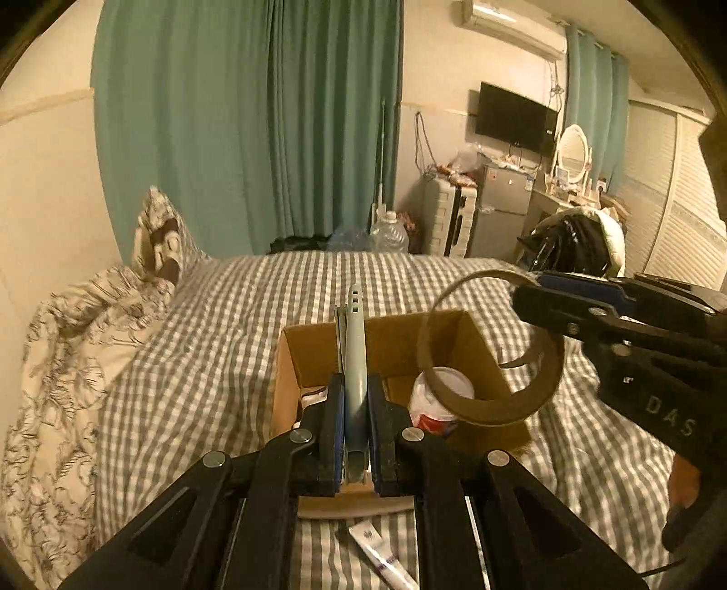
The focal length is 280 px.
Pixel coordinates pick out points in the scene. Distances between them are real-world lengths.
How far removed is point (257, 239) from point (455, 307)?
155.6 centimetres

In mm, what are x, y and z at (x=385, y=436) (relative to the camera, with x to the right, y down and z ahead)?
(10, 39, 80)

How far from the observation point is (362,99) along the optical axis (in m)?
1.62

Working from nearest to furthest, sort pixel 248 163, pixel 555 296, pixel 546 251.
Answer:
pixel 555 296 → pixel 546 251 → pixel 248 163

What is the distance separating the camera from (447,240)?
1768 millimetres

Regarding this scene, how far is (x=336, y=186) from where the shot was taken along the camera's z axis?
2041 millimetres

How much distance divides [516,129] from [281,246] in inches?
82.83

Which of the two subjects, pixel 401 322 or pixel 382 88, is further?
pixel 382 88

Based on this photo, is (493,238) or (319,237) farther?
(319,237)

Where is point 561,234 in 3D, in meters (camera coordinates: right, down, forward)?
(1.034, -0.380, 1.068)

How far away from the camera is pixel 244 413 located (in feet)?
1.05

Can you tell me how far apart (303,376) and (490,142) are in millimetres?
2210

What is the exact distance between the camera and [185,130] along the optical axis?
73.3 centimetres

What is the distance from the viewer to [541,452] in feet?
0.85

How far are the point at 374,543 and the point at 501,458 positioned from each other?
0.24m

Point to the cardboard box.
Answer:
[290,362]

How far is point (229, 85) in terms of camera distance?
0.92 metres

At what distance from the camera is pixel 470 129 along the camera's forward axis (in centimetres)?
163.7

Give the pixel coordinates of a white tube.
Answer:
[382, 556]

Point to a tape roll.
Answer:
[490, 410]

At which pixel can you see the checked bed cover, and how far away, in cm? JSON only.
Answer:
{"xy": [218, 326], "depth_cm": 42.2}
